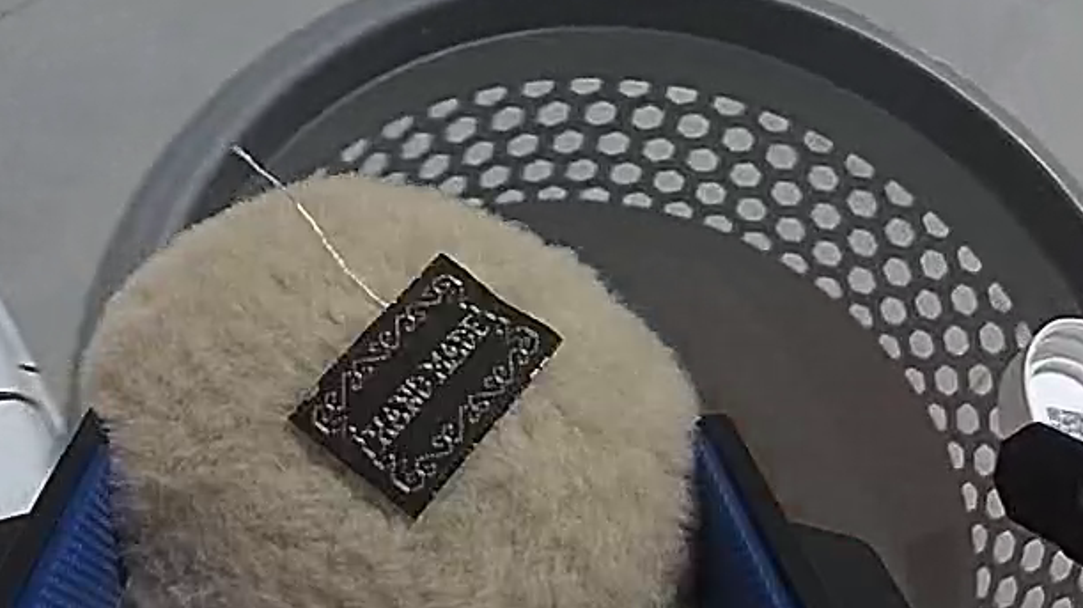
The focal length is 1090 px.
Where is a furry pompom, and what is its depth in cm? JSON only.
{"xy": [392, 479], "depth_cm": 10.2}
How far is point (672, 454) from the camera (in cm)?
11.0
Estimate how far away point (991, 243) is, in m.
0.276
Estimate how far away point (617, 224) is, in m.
0.347
